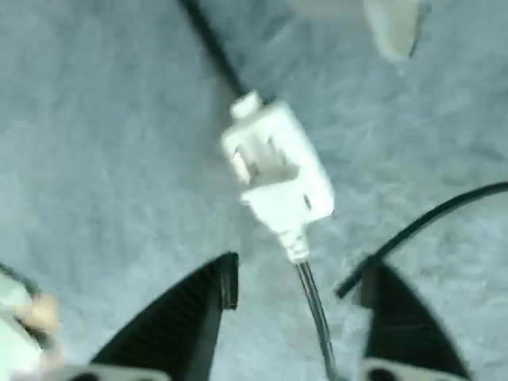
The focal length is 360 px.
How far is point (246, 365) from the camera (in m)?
0.230
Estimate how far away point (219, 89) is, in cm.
14.6
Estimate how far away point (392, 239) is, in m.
0.168
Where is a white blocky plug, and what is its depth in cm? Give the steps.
Location: (278, 171)
Edge pixels: (236, 100), (307, 225)
Apparent span = sqrt((307 - 236)^2 + (225 - 100)^2) = 144 px
Real span ≈ 5.7 cm
Depth = focal length * real span / apparent span = 360 * 5.7 / 144 = 14.2 cm
